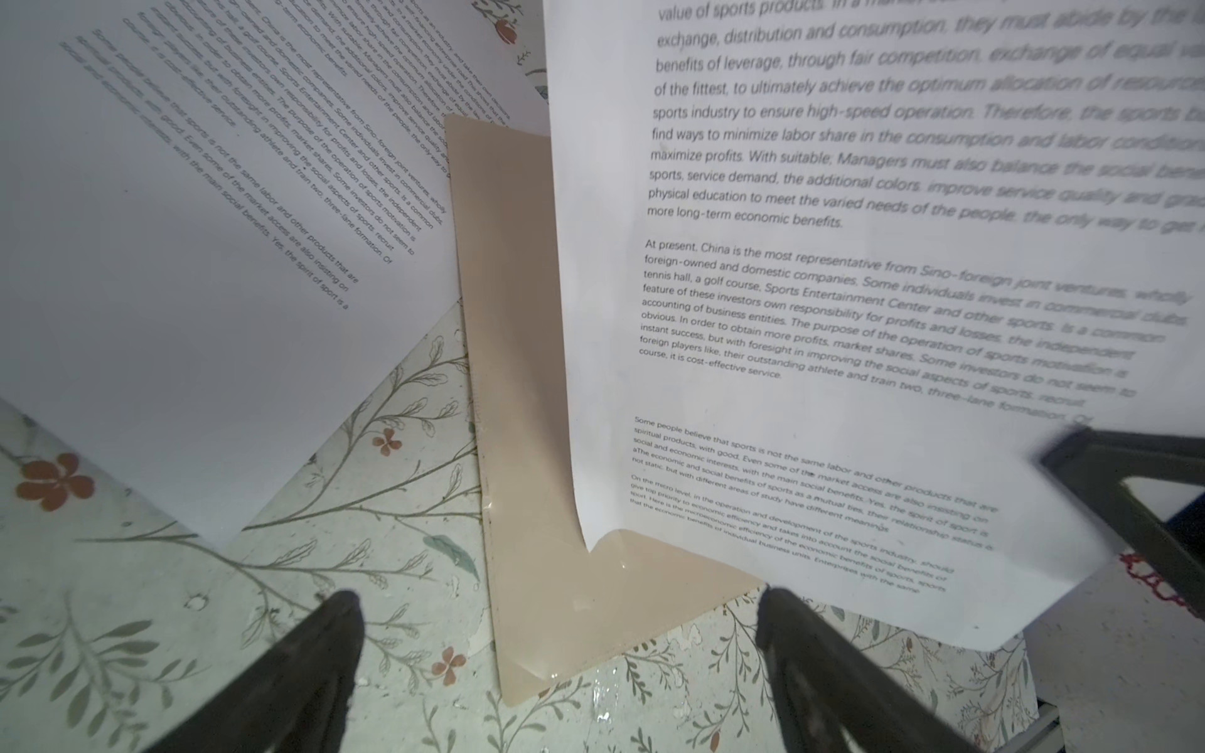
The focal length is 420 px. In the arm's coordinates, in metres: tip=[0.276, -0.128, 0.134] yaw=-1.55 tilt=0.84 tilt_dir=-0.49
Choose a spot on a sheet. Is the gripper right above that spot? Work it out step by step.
Sheet: at (880, 226)
Spot straight below the gripper: (433, 545)
Error right in the picture ≈ 0.087 m
Error up in the picture ≈ 0.097 m
Picture right, in the arm's axes = (cos(yaw), sin(yaw)) = (cos(-1.55), sin(-1.55)) = (0.021, -1.000)
Picture up, in the arm's axes = (-sin(yaw), cos(yaw)) = (1.000, 0.021)
Move = error right * picture right + error up * picture up = 0.087 * (0.021, -1.000) + 0.097 * (1.000, 0.021) = (0.099, -0.085) m
Goal = tip + move = (0.276, -0.128) + (0.099, -0.085) = (0.375, -0.213) m
Distance to move = sqrt(0.099^2 + (-0.085)^2) = 0.130 m
Lined up (within 0.02 m)? 0.130 >= 0.02, so no
